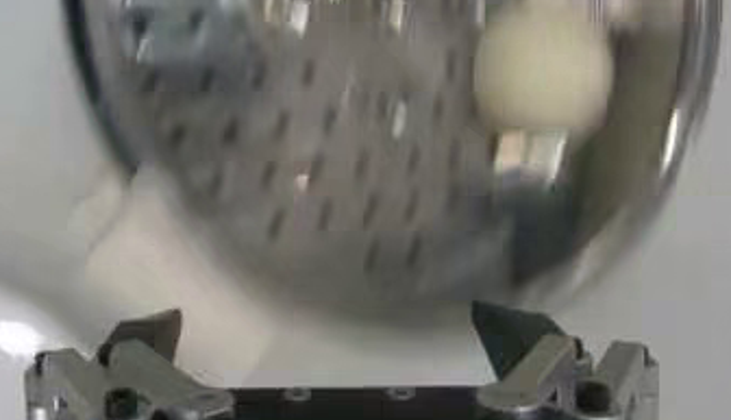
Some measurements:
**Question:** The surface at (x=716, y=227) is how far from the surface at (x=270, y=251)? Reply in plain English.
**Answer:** The distance from the surface at (x=270, y=251) to the surface at (x=716, y=227) is 404mm.

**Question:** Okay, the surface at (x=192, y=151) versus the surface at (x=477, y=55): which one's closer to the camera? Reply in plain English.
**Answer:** Between the surface at (x=192, y=151) and the surface at (x=477, y=55), the lens is nearest to the surface at (x=192, y=151).

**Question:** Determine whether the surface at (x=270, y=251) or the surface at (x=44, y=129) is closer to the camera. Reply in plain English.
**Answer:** Of the surface at (x=270, y=251) and the surface at (x=44, y=129), the lower depth value goes to the surface at (x=270, y=251).

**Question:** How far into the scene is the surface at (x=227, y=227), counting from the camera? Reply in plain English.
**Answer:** The distance from the camera to the surface at (x=227, y=227) comes out to 326mm.

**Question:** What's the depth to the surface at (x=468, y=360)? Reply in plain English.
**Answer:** Looking through the camera, the surface at (x=468, y=360) is about 571mm away.

